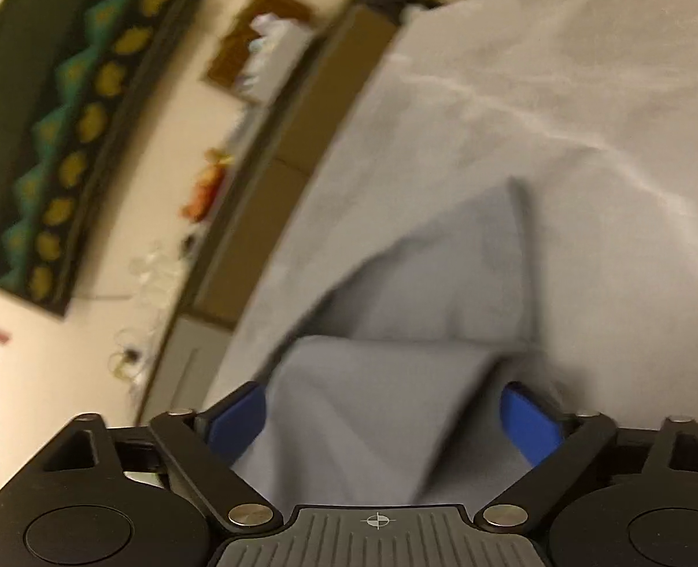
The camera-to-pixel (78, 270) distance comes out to 4.8 ft.
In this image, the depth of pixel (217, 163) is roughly 4.6 ft.
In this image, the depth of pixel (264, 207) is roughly 4.4 ft.
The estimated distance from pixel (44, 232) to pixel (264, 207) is 2.9 ft.
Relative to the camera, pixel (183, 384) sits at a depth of 4.9 ft.
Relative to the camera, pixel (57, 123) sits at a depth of 4.0 ft.
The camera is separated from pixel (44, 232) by 4.4 ft.
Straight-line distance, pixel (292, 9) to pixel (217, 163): 2.2 ft.
